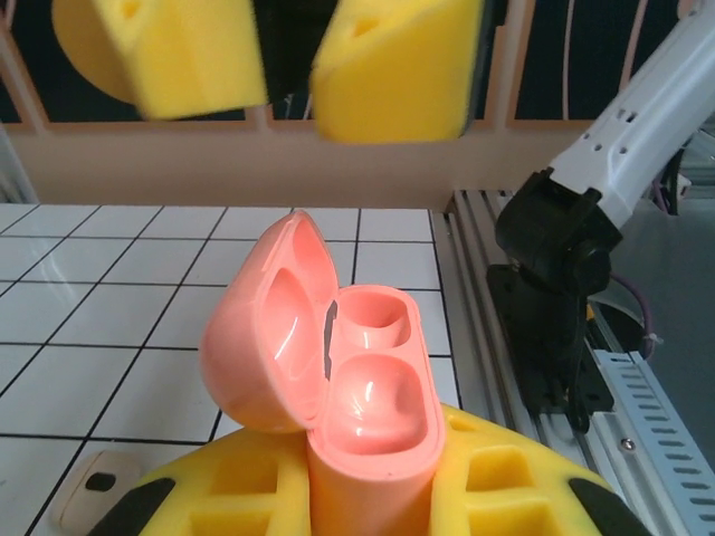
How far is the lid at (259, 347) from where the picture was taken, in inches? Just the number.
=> 2.2
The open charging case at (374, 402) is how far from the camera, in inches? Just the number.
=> 2.9
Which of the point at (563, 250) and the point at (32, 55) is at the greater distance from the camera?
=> point at (32, 55)
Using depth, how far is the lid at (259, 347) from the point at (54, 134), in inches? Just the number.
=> 31.9
